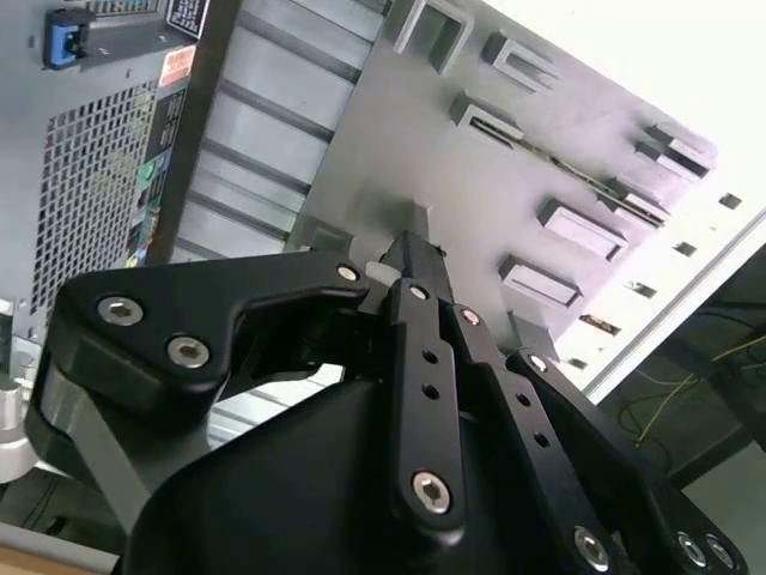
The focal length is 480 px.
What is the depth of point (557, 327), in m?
0.36
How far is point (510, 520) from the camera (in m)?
0.07
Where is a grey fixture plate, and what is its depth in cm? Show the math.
Location: (397, 152)
Edge pixels: (348, 107), (639, 243)
Span in pixels = sqrt((639 - 348)**2 + (243 - 107)**2) = 321 px
Actual span ~ 21.4 cm
Depth = focal length * actual span / span in pixels = 480 * 21.4 / 321 = 32.0 cm
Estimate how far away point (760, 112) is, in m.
0.28
